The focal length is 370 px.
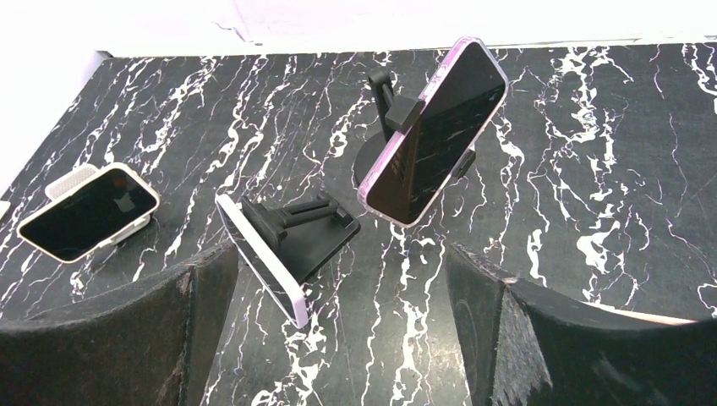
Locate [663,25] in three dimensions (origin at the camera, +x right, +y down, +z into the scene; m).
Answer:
(0.381, -0.226, 0.454)

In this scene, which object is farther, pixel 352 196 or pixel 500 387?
pixel 352 196

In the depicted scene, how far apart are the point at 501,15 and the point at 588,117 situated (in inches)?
7.31

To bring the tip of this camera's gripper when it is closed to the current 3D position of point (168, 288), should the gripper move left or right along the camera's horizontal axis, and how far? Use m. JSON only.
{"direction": "left", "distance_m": 0.042}

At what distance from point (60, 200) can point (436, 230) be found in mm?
445

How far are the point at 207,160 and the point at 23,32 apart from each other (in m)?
0.470

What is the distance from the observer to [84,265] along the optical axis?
0.494 m

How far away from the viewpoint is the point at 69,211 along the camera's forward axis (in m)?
0.441

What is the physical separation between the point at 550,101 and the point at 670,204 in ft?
0.568

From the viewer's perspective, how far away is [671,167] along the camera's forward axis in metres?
0.377

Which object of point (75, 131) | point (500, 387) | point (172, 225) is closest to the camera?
point (500, 387)

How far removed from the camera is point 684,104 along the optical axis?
1.335 feet

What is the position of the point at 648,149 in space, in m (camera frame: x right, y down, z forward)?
(0.313, -0.062, 0.392)

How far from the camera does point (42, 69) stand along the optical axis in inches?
27.07

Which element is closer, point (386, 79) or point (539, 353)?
point (539, 353)

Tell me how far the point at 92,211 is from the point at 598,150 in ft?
1.981

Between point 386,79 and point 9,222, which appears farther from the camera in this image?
point 9,222

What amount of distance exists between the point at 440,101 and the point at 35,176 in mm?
694

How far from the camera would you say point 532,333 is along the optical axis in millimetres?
76

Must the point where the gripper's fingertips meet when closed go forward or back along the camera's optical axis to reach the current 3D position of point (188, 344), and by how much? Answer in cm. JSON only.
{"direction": "back", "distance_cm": 4.5}

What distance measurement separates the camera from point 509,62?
49.6cm

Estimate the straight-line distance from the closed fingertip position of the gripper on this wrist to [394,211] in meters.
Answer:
0.162

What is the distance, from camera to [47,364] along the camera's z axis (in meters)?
0.058

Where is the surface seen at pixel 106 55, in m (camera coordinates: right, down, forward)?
(-0.543, -0.326, 0.780)

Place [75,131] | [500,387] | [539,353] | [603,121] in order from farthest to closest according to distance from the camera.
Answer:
[75,131] > [603,121] > [500,387] > [539,353]

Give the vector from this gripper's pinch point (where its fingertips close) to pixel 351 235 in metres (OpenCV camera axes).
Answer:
(-0.001, 0.015, 0.270)

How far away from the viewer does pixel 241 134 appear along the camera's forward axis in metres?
0.547
